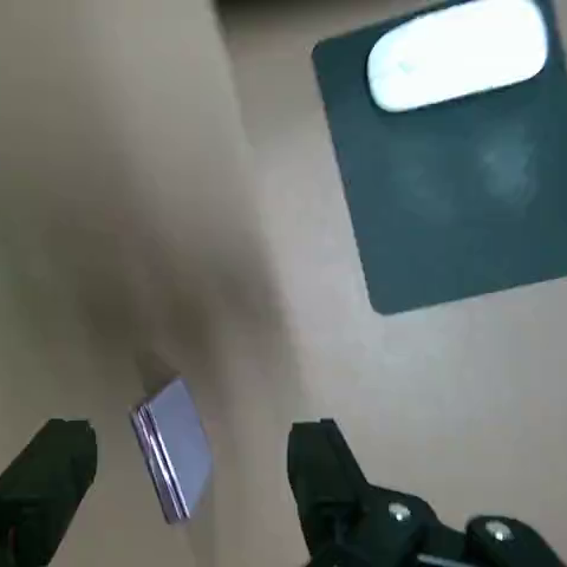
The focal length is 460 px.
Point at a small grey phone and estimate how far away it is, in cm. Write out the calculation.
Location: (174, 449)
Opposite edges: (156, 393), (196, 508)
Apparent span = √((196 − 156)² + (508 − 393)²) = 122 px
Real span ≈ 7.7 cm
Depth = focal length × real span / apparent span = 460 × 7.7 / 122 = 29.0 cm
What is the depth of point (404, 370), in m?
0.34
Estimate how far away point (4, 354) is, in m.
0.38
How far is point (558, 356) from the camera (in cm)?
31.9
